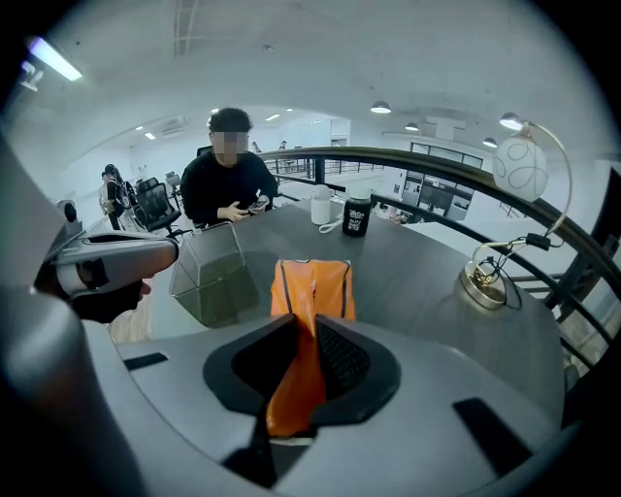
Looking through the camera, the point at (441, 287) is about two hundred sixty-nine millimetres away.
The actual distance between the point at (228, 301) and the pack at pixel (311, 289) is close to one hundred ninety-one millimetres.
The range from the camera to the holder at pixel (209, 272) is three hundred forty-five millimetres.
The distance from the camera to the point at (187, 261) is two hundred eighty-five millimetres.
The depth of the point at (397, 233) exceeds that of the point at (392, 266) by one hundred twenty-four millimetres.
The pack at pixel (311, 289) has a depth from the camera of one hundred twenty-one millimetres.
